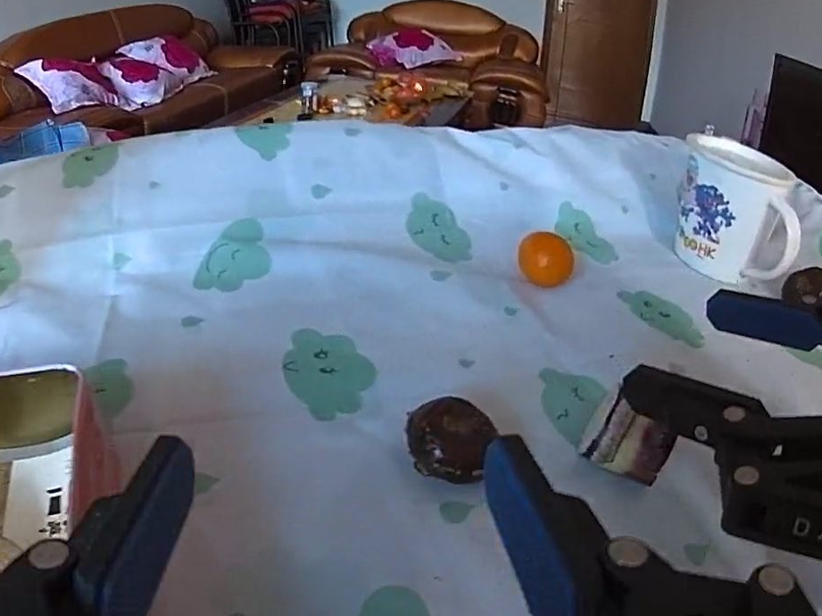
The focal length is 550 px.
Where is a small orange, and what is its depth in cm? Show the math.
Location: (543, 256)
Edges: (546, 231), (546, 287)
Span in pixels = 287 - 231 = 56 px
True span ≈ 3.5 cm
Distance from the camera = focal length * true span / span in pixels = 550 * 3.5 / 56 = 34.4 cm
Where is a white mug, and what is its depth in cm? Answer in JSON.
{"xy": [736, 187], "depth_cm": 31.0}
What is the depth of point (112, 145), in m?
0.379
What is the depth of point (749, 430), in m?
0.119
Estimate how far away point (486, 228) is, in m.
0.395
